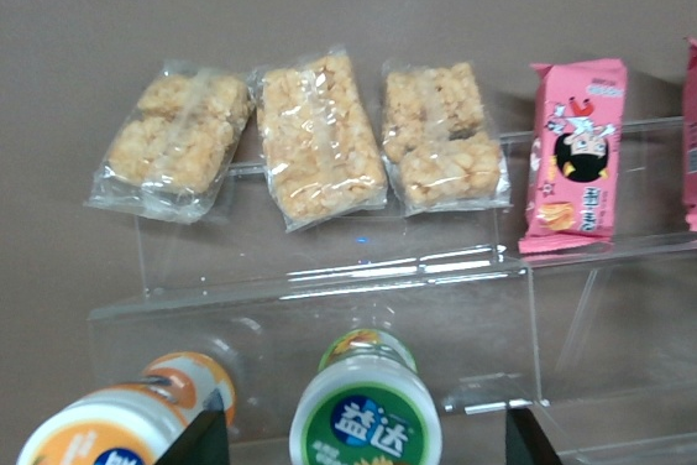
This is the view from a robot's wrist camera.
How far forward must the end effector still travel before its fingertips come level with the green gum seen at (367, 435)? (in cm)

1.2 cm

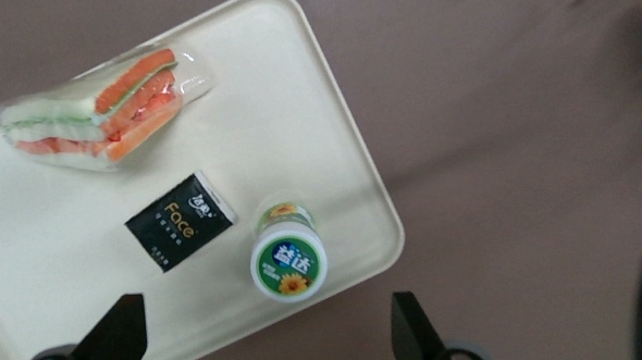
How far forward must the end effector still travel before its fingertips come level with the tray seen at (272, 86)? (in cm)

21.6 cm

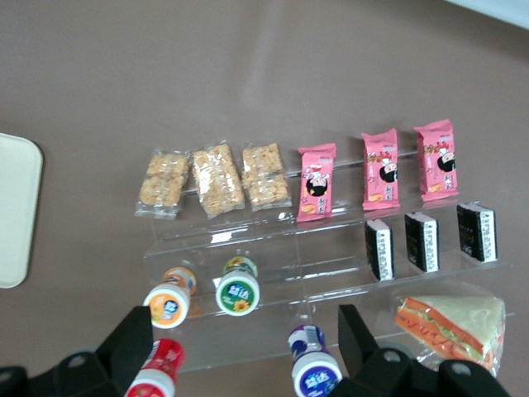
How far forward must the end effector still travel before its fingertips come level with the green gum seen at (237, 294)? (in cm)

24.3 cm

